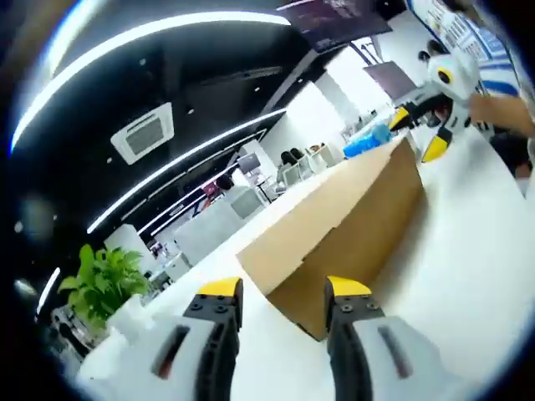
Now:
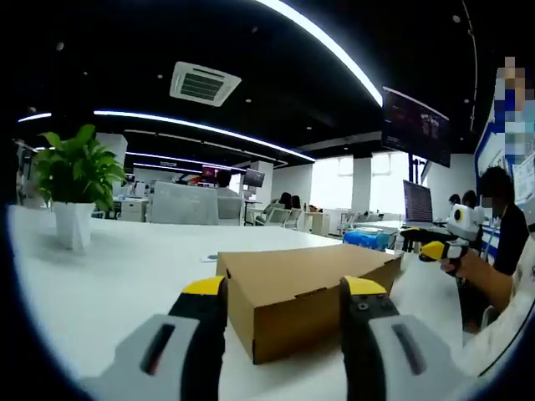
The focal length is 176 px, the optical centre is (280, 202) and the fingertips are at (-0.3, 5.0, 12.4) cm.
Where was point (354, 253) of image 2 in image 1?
[358, 164]
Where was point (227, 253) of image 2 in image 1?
[240, 254]
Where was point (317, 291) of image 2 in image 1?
[325, 237]
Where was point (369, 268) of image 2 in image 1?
[379, 169]
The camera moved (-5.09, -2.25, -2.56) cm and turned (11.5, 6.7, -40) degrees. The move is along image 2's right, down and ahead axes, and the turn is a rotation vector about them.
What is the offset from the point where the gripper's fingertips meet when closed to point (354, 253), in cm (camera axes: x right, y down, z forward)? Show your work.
Same point in image 1: (358, 164)
Lens distortion: too large to triangulate
Depth ≈ 30.7 cm
Right of the camera ≈ 14.3 cm
Down from the camera ≈ 9.8 cm
Offset = (right, down, depth) - fingertips = (14.3, 9.8, 30.7) - (-0.3, 5.0, 12.4) = (14.6, 4.8, 18.3) cm
Is that point where the fingertips would close? no
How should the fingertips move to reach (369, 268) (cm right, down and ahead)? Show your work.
Same point in image 1: (379, 169)
Lens distortion: too large to triangulate
Depth ≈ 22.0 cm
Right of the camera ≈ 13.1 cm
Down from the camera ≈ 9.6 cm
Offset = (right, down, depth) - fingertips = (13.1, 9.6, 22.0) - (-0.3, 5.0, 12.4) = (13.4, 4.6, 9.6) cm
Is that point where the fingertips would close? no
